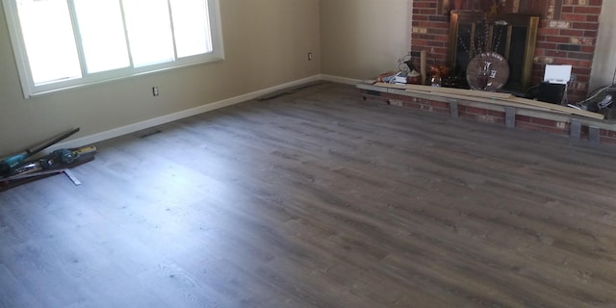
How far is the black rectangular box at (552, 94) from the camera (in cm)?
447.3
